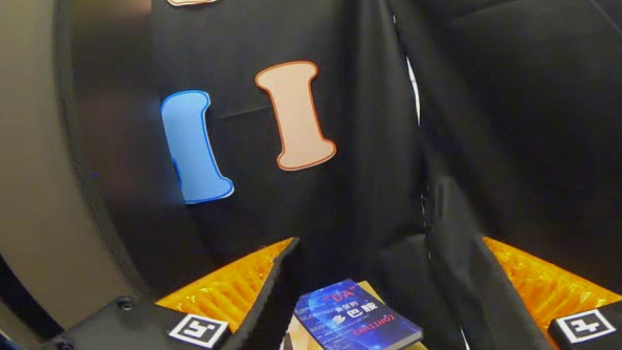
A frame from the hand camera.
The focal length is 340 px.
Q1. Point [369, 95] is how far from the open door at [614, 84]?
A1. The vector from the open door at [614, 84] to point [369, 95] has a length of 645 millimeters.

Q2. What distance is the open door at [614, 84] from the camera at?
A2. From the lens, the open door at [614, 84] is about 303 millimeters away.

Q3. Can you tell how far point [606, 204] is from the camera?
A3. The depth of point [606, 204] is 384 millimeters.

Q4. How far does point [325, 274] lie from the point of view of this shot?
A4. The z-distance from the camera to point [325, 274] is 1012 millimeters.

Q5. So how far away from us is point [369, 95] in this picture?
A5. Point [369, 95] has a depth from the camera of 882 millimeters.

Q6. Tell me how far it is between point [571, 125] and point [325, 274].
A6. The direct distance between point [571, 125] and point [325, 274] works out to 828 millimeters.

